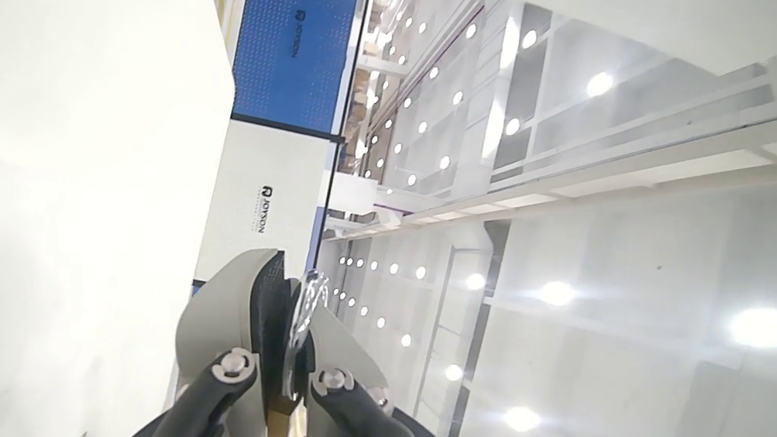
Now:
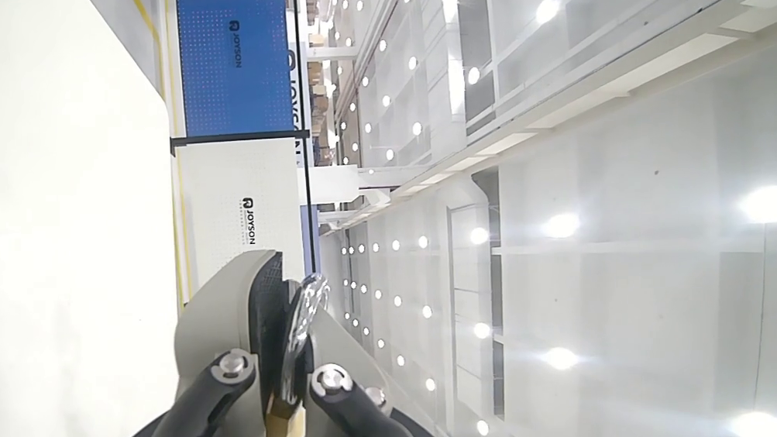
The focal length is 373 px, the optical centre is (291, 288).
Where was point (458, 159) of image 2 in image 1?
[476, 203]
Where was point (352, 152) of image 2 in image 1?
[376, 167]
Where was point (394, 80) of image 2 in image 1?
[436, 109]
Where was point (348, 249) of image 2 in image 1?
[346, 260]
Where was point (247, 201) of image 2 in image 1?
[266, 190]
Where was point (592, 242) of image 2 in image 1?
[581, 316]
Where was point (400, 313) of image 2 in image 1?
[380, 335]
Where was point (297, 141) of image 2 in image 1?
[330, 144]
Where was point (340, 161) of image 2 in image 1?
[362, 173]
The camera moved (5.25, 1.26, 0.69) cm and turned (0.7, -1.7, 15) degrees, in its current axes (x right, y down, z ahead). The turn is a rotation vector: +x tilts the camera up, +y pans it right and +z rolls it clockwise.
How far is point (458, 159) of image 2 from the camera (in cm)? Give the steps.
Same point in image 1: (476, 203)
Lens distortion: small
Corrected for the turn = (476, 203) rotated by (-0.7, 1.7, -15) degrees = (461, 160)
Parallax in x = 461 - 458 = 3 px, too small to triangulate
Depth by eye ≈ 744.5 cm
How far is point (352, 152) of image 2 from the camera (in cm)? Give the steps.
Same point in image 1: (376, 167)
Lens distortion: small
Corrected for the turn = (376, 167) rotated by (-0.7, 1.7, -15) degrees = (353, 152)
Parallax in x = 353 - 352 = 1 px, too small to triangulate
Depth by eye ≈ 934.1 cm
